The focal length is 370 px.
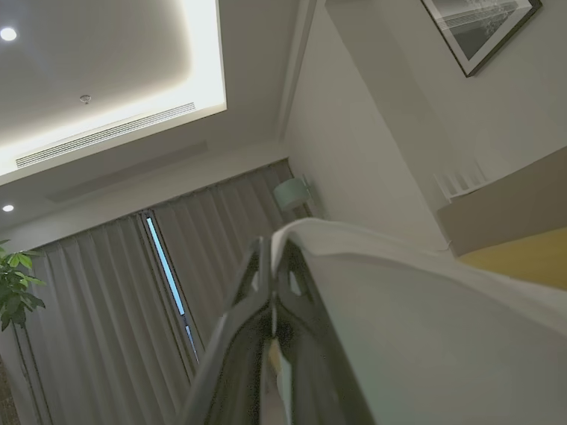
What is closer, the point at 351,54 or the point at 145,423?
the point at 351,54

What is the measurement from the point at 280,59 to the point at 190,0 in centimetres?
80.6

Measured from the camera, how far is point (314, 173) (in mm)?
3191

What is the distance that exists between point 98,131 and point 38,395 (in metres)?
2.32

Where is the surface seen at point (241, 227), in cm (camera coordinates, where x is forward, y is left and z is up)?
(359.4, 41.8, -14.3)

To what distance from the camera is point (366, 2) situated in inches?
80.82

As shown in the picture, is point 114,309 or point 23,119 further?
point 114,309

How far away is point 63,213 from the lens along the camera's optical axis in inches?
133.36

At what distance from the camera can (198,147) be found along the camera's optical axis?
3.41 meters

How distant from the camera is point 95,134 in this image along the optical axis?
2.76 m

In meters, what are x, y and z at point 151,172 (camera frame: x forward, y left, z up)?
(3.486, 1.281, 0.388)

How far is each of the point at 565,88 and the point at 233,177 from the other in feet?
9.31

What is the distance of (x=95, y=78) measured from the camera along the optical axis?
230.6cm

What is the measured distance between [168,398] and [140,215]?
1699 millimetres

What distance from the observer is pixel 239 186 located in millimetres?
3709

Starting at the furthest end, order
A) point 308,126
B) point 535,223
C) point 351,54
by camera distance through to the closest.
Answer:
1. point 308,126
2. point 351,54
3. point 535,223

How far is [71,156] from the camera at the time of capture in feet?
8.94
